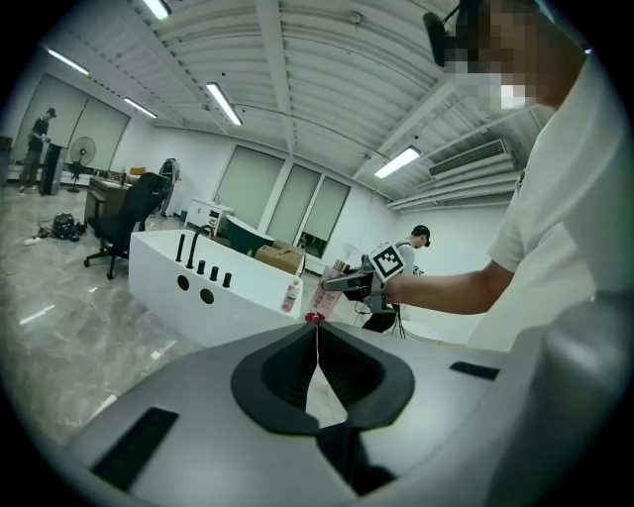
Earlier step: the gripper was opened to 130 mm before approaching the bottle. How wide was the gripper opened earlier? 130 mm
Which sits closer to the camera, the spot at (439, 237) or the bathtub near (218, 288), in this frame? The bathtub near (218, 288).
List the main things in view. A white tub, a black office chair, a cardboard box, a pink bottle, a standing fan, a desk, several people and gripper jaws are in view.
is the spot at (194, 169) closer than 8 feet to the camera
Return a boolean. False
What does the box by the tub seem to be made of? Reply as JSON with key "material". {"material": "cardboard"}
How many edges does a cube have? 12 edges
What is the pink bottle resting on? The white tub's rim
